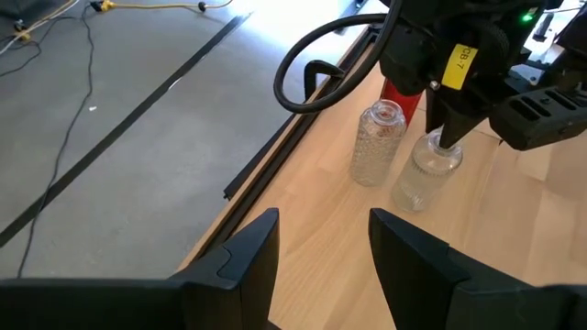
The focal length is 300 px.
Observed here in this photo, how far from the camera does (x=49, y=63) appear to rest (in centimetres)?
201.8

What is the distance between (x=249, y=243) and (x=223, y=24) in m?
2.398

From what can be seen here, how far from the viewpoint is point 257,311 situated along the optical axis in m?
0.071

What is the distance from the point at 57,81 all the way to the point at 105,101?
17.51 inches

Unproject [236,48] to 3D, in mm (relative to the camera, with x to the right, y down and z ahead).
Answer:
(-406, -814, 2007)

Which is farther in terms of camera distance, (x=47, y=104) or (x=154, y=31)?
(x=154, y=31)

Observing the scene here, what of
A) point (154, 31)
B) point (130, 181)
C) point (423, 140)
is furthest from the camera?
point (154, 31)

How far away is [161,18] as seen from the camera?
223.6 cm

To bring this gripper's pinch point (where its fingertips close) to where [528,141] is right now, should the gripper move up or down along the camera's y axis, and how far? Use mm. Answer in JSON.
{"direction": "up", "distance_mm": 36}

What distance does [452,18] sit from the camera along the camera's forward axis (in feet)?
0.651

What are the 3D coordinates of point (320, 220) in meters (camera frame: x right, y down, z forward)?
(0.033, 0.071, 0.401)

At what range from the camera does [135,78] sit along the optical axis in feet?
6.213

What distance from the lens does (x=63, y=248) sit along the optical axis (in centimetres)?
132.0

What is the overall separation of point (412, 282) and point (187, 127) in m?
1.719

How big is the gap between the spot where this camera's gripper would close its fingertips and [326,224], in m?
0.297

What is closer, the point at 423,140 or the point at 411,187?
the point at 423,140

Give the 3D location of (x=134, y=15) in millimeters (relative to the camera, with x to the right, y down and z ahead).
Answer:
(-1255, -1188, 2281)

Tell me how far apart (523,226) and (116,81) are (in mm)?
2184

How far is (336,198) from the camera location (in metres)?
0.418

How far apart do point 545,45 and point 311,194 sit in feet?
1.854

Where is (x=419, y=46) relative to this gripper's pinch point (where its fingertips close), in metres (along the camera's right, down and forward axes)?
(0.078, -0.106, 0.102)

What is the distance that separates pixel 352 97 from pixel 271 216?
1.679ft

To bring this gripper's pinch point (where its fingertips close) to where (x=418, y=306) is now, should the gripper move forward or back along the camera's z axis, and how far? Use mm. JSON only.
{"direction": "back", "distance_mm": 38}

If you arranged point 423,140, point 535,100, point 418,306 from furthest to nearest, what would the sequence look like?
point 423,140
point 535,100
point 418,306

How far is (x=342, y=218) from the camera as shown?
1.321 ft

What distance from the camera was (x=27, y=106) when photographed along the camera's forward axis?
181.2cm

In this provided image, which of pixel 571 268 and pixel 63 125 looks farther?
pixel 63 125
